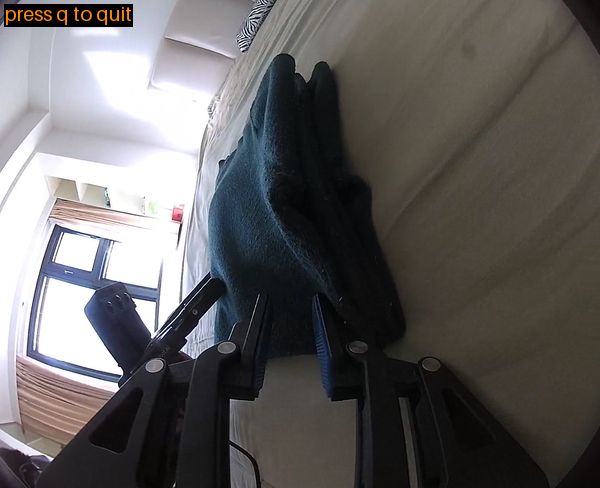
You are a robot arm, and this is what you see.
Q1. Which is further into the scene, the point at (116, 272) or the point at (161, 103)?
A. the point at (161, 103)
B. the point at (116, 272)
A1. B.

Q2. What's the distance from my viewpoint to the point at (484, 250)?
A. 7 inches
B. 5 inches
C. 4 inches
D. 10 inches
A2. C.

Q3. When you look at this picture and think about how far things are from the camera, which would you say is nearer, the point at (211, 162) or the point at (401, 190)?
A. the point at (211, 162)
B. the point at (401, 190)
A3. B.

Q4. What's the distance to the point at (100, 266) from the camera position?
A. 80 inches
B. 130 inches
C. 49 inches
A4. A.

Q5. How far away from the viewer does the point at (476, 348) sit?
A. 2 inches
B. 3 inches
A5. B.

